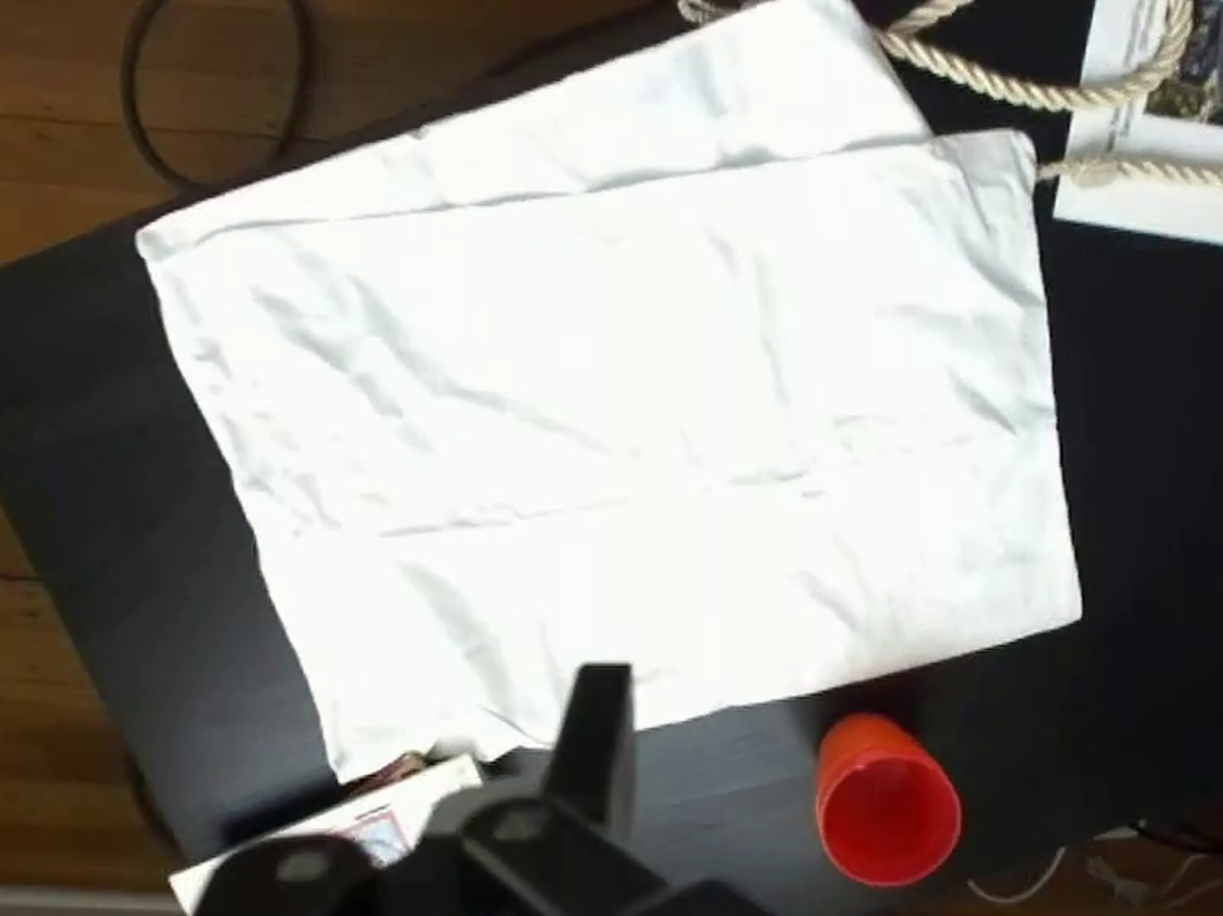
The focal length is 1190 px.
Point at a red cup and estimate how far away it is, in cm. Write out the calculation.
Position in the image: (886, 811)
Endpoints: (888, 717), (888, 887)
Size in the image = 887 - 717 = 170 px
Physical size ≈ 9.8 cm
Distance = focal length * physical size / size in the image = 1190 * 9.8 / 170 = 68.6 cm
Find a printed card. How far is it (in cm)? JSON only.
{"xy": [1157, 213], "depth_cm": 66.0}
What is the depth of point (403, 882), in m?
0.114
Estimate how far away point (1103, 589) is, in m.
0.712
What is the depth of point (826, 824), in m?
0.656
